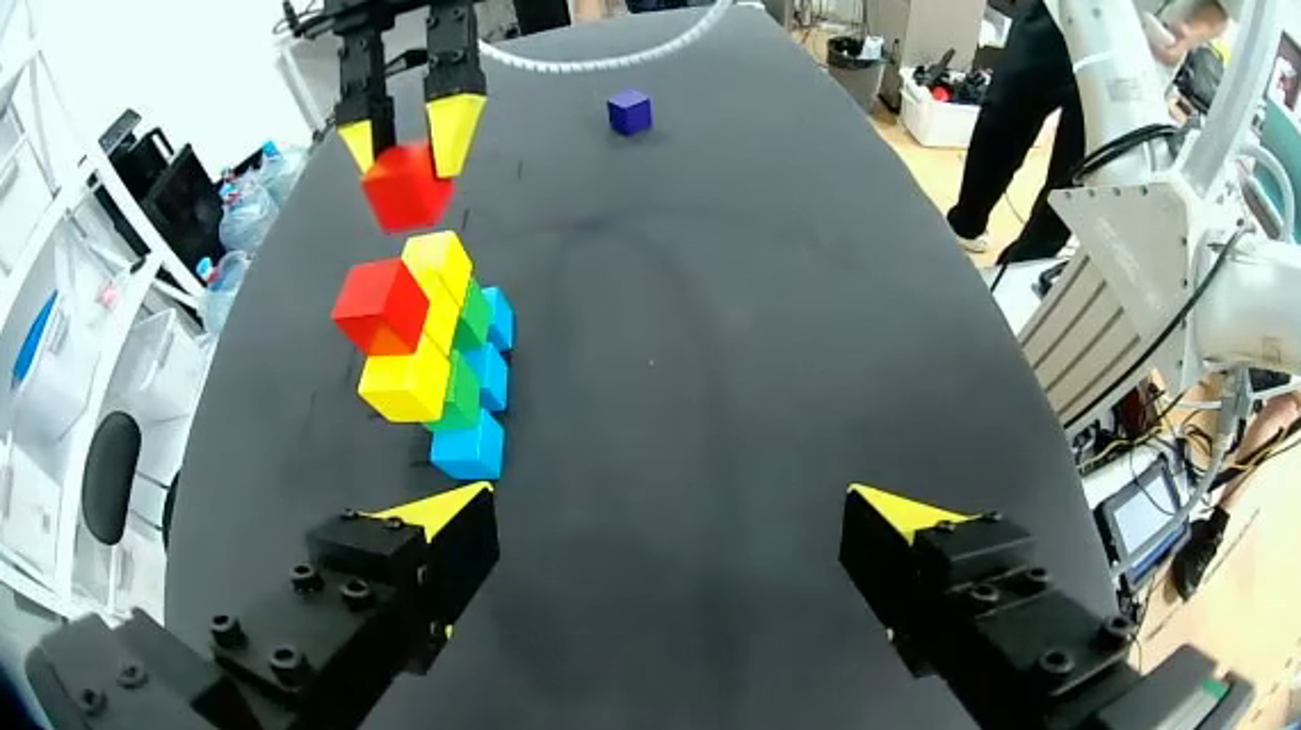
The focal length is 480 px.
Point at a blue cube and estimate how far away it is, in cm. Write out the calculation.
Position in the image: (487, 361)
Opposite edges: (481, 347), (503, 410)
Apparent size = √((503 - 481)² + (410 - 347)²) = 67 px
Physical size ≈ 3.8 cm
Depth = focal length · physical size / apparent size = 480 · 3.8 / 67 = 27.2 cm
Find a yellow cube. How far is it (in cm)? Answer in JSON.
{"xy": [405, 386], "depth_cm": 18.0}
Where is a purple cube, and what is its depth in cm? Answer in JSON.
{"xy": [628, 106], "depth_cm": 40.9}
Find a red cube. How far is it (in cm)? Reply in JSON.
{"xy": [380, 311], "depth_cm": 16.7}
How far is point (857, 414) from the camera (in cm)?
24.7
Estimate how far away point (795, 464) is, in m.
0.234
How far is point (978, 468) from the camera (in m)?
0.217
